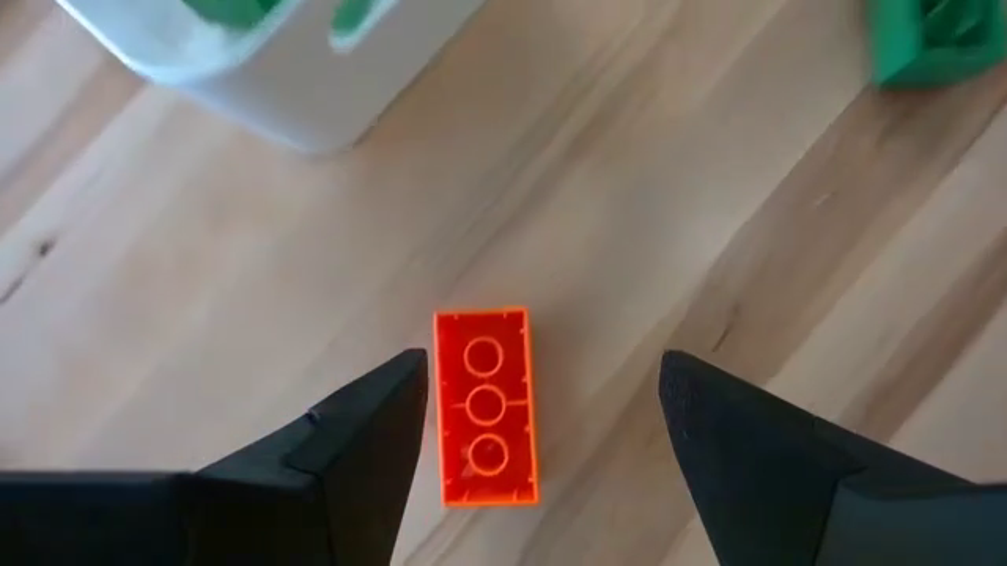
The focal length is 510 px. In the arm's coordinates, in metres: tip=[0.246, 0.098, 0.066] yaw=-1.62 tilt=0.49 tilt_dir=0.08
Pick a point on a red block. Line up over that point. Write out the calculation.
Red block: pixel (483, 411)
Going straight down, the gripper lands at: (550, 368)
Error right in the picture: about -0.022 m
Error up in the picture: about -0.014 m
Picture right, in the arm's axes = (cos(yaw), sin(yaw)) = (cos(-1.62), sin(-1.62)) = (-0.049, -0.999)
Picture up, in the arm's axes = (-sin(yaw), cos(yaw)) = (0.999, -0.049)
Move = error right * picture right + error up * picture up = -0.022 * (-0.049, -0.999) + (-0.014) * (0.999, -0.049) = (-0.013, 0.023) m
New position = tip + move = (0.246, 0.098) + (-0.013, 0.023) = (0.233, 0.121) m
Distance to move = sqrt((-0.013)^2 + 0.023^2) = 0.026 m
Lined up already (within 0.02 m)? 0.026 >= 0.02, so no
